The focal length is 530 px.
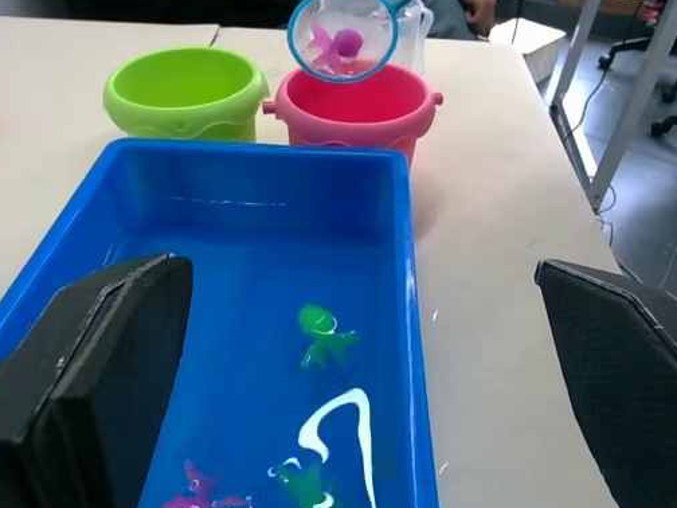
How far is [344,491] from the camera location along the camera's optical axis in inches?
9.45

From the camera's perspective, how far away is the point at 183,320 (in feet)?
0.303

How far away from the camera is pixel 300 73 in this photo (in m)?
0.405

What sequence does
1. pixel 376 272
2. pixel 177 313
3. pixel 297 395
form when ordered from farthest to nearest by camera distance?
pixel 376 272 > pixel 297 395 > pixel 177 313

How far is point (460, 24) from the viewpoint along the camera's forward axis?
0.903 metres

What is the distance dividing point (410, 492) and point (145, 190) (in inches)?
10.47

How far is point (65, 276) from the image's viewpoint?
285 mm

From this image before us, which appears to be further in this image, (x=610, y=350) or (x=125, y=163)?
(x=125, y=163)

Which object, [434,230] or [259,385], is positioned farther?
[434,230]

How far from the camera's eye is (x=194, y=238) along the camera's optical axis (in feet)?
1.221

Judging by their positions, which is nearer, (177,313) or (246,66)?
(177,313)

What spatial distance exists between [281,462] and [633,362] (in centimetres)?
20.8

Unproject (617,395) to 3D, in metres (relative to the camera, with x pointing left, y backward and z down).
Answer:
(-0.039, -0.072, 0.020)

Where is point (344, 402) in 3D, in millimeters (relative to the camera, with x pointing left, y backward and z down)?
(-3, -274, 77)

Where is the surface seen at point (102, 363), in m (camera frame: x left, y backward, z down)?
(0.027, -0.061, 0.013)

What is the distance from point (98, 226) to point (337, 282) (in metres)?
0.151

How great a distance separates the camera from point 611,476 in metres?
0.073

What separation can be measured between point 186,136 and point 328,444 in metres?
0.228

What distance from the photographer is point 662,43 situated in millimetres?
1111

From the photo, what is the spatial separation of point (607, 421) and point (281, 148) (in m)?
0.297

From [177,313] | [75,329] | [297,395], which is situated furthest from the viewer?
[297,395]

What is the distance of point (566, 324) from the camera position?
87mm

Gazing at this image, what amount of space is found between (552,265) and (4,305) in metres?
0.248
